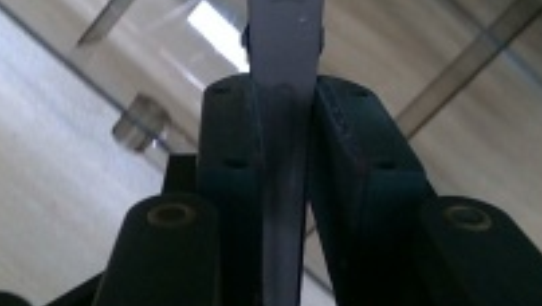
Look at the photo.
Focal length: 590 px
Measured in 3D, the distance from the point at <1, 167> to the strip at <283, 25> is 16.5 cm.
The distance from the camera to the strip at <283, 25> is 8.8 cm.
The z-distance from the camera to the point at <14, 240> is 22.1 cm.
